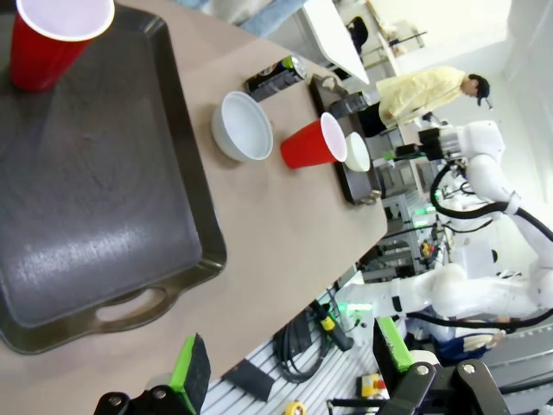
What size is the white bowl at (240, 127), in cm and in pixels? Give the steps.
True span: about 10.7 cm
Edges: (223, 99), (259, 159)
Span in the image = sqrt((259 - 223)^2 + (159 - 99)^2) = 70 px
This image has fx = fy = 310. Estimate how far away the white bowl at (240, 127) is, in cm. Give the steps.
Depth = focal length * true span / span in the image = 310 * 10.7 / 70 = 47.4 cm
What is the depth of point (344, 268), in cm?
68.4
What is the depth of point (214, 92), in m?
0.476
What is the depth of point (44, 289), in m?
0.228
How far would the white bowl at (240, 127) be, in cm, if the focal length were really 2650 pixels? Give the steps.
Depth = focal length * true span / span in the image = 2650 * 10.7 / 70 = 405.1 cm
